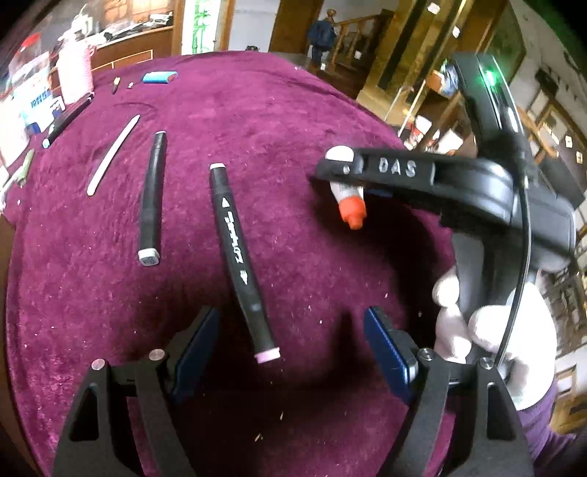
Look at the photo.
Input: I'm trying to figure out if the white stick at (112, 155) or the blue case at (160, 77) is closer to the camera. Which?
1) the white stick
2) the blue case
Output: 1)
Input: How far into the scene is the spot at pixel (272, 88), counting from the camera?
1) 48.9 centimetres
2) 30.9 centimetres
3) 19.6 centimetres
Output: 2)
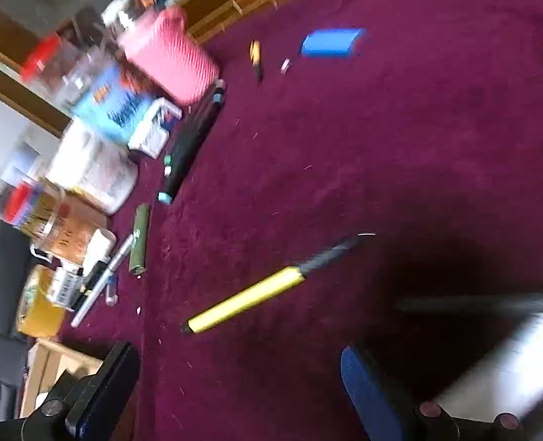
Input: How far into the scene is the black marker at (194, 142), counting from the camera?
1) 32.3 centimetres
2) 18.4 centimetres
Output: 1)
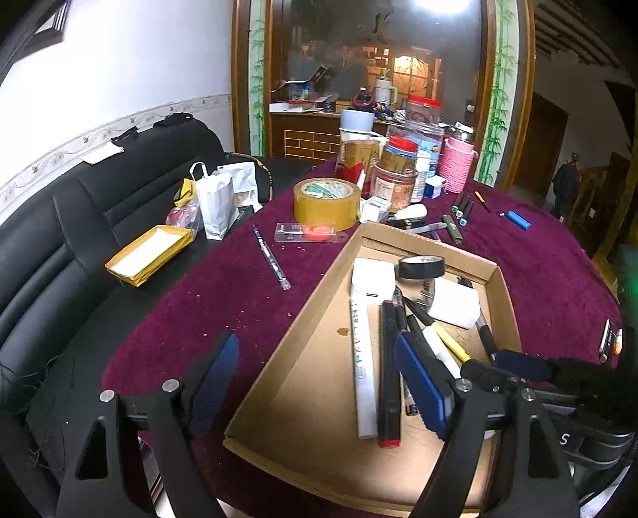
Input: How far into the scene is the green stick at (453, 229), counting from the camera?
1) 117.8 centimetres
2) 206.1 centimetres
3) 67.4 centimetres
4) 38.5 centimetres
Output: 4)
